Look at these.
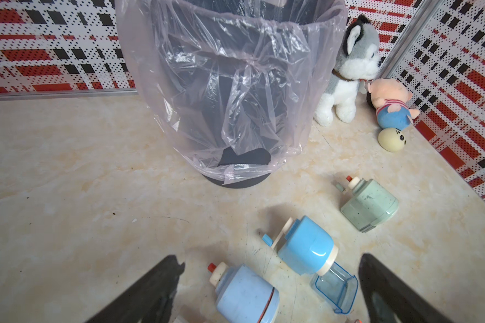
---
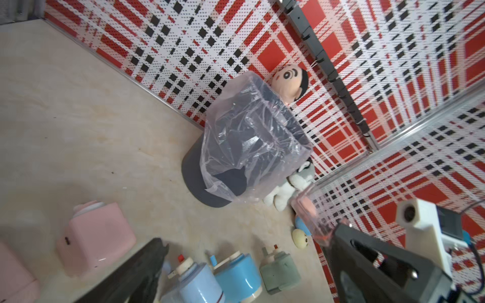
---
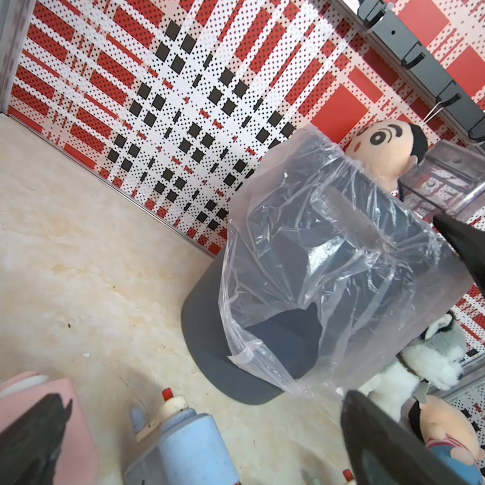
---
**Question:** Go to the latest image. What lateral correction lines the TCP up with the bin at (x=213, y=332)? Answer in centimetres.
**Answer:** right: 1.4

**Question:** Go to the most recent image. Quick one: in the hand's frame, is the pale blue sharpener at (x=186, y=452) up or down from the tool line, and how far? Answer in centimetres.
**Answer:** down: 13.5

